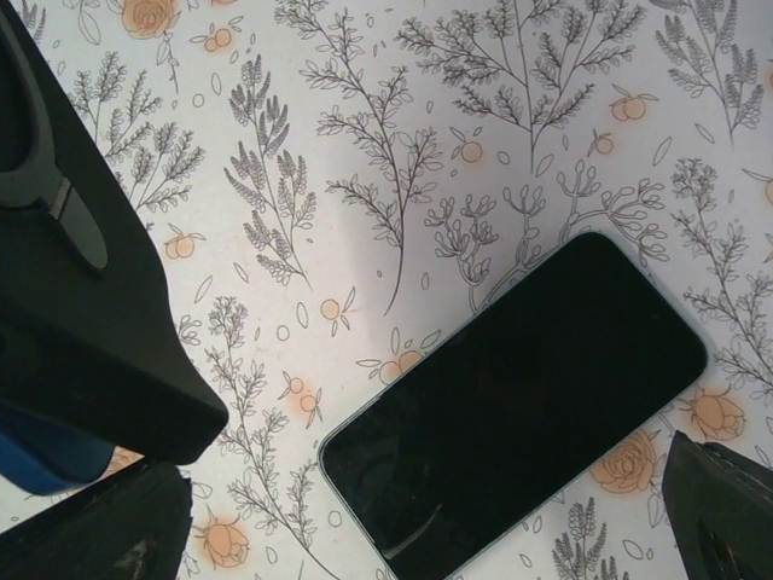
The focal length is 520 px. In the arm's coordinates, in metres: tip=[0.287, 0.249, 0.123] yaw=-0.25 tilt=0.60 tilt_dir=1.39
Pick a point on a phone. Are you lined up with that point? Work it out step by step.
Phone: at (573, 359)
Where the gripper would land if lowered vertically: (454, 424)
Gap right in the image ≈ 0.046 m
Gap up in the image ≈ 0.025 m
Image right, in the arm's axes = (cos(yaw), sin(yaw)) = (cos(-0.25), sin(-0.25)) = (0.969, -0.247)
Image up, in the arm's axes = (-sin(yaw), cos(yaw)) = (0.247, 0.969)
Move = gap right · image right + gap up · image up = 0.046 · (0.969, -0.247) + 0.025 · (0.247, 0.969) = (0.051, 0.013) m
Target = tip + move = (0.287, 0.249) + (0.051, 0.013) = (0.338, 0.262) m
Length of the move = √(0.051² + 0.013²) = 0.053 m
Lined up (within 0.02 m)? 0.053 ≥ 0.02, so no
